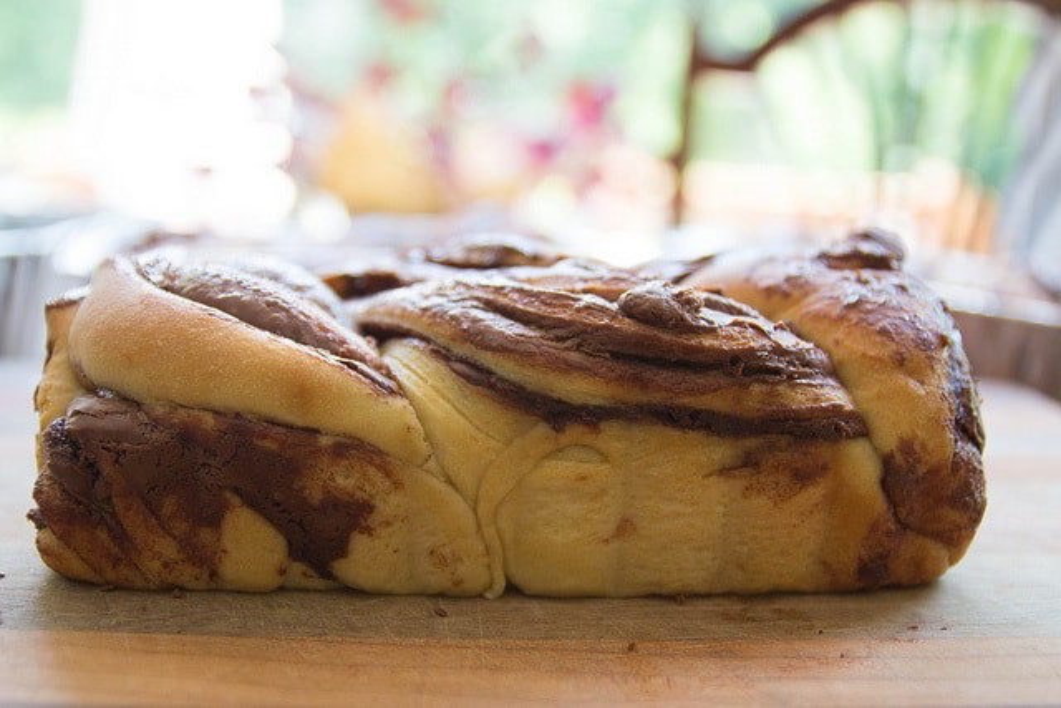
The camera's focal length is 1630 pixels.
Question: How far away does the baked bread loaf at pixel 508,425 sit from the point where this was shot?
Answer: It's roughly 38.9 cm from the lens.

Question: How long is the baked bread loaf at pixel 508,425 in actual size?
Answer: Around 22.5 cm long.

